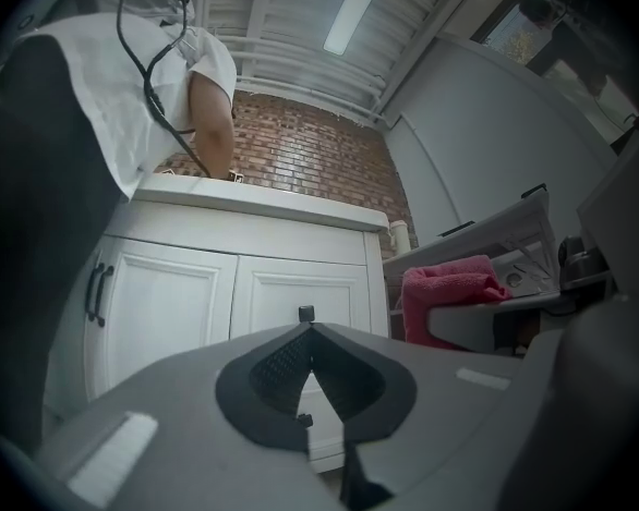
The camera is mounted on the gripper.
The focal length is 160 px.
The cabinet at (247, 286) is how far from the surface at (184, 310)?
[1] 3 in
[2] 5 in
[2] 5 in
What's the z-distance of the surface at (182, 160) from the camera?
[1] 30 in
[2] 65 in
[1] 30 in
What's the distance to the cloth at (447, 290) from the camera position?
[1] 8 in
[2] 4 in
[2] 4 in
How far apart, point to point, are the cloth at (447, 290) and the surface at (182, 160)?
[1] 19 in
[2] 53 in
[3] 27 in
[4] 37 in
[2] 53 in
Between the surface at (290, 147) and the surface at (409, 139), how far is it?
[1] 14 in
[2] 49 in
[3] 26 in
[2] 49 in
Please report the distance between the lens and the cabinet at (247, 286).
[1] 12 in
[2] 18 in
[1] 12 in
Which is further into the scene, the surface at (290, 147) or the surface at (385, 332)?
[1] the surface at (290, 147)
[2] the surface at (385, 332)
[1] the surface at (290, 147)
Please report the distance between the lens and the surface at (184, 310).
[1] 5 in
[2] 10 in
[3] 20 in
[2] 10 in
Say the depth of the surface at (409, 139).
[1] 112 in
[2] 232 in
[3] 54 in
[3] 54 in
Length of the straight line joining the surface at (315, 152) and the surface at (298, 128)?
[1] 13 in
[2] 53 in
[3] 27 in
[1] 13 in
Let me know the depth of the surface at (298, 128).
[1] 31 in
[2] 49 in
[2] 49 in
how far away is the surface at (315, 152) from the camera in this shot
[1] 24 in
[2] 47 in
[2] 47 in
